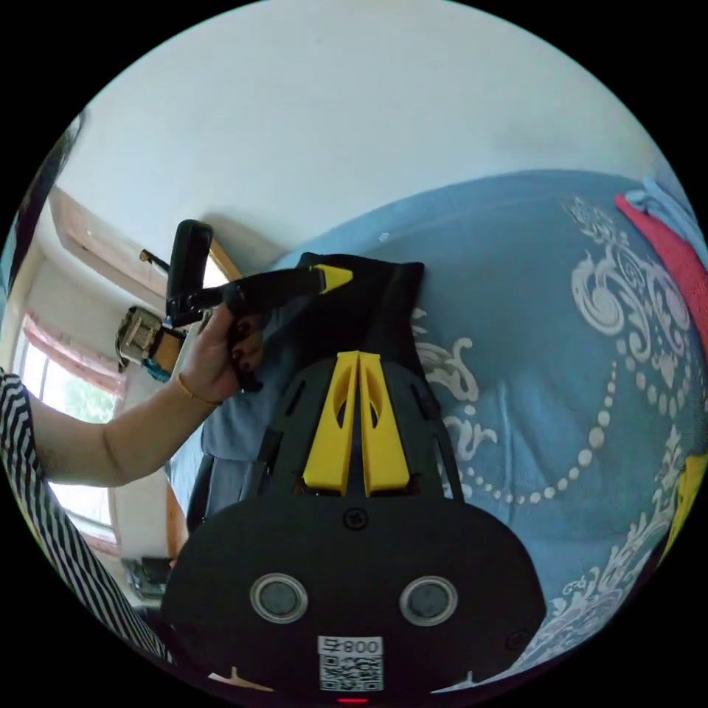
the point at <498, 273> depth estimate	22.2 cm
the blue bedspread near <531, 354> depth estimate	17.4 cm
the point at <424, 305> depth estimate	26.9 cm
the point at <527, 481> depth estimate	13.3 cm
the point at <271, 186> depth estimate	42.5 cm
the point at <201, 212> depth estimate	49.1 cm
